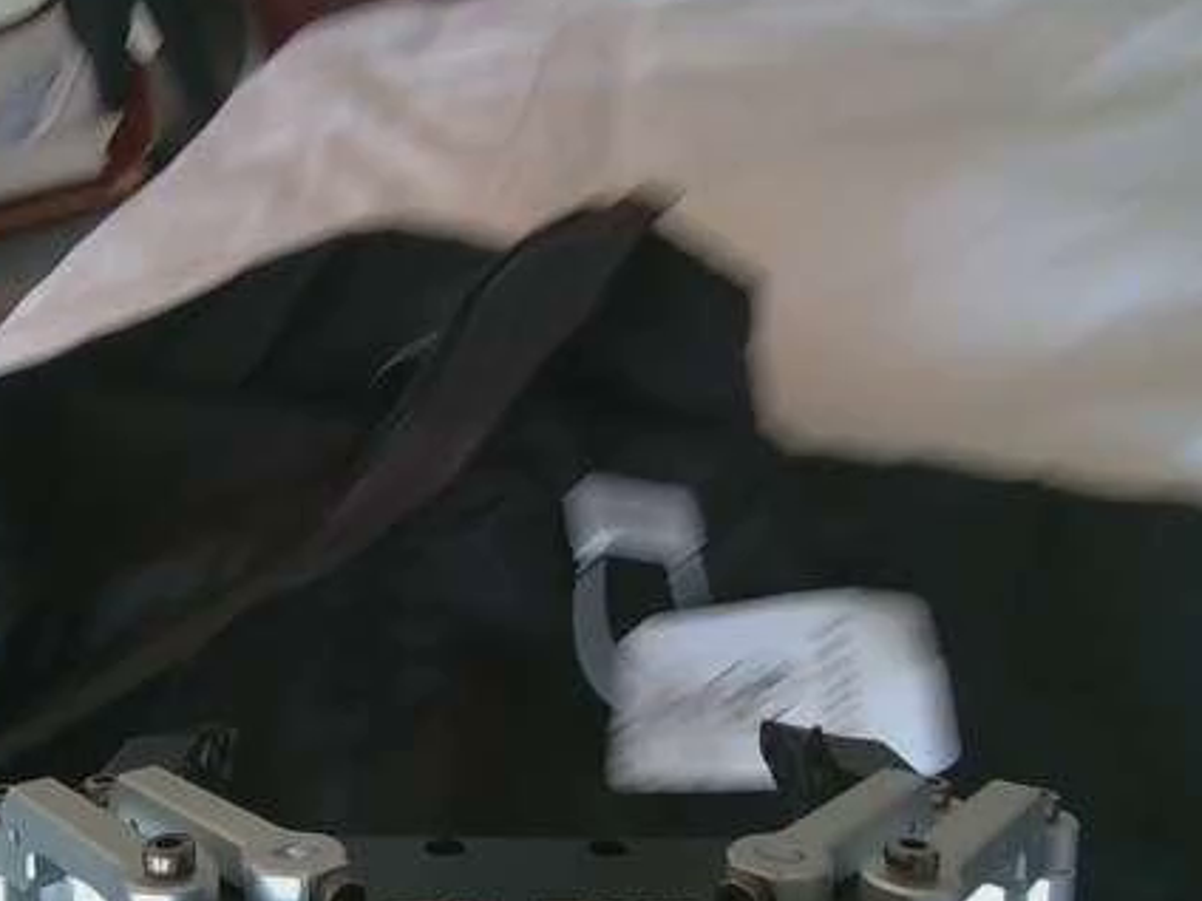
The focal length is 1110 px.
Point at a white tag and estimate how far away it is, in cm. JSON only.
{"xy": [840, 661], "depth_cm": 32.5}
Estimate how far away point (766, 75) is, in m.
0.84
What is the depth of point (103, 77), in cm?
285.2
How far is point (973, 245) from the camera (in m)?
0.53
